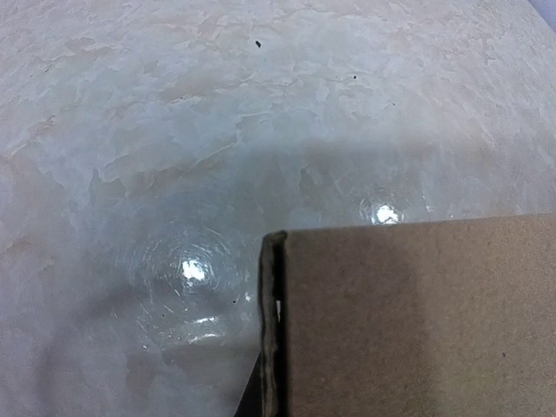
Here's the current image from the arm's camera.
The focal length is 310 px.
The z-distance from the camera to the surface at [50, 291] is 12.0 cm.
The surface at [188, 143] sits 15.3 cm from the camera.
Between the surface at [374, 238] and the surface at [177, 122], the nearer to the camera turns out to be the surface at [374, 238].
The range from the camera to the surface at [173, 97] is 16.0 cm.
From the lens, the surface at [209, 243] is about 13.9 cm away.
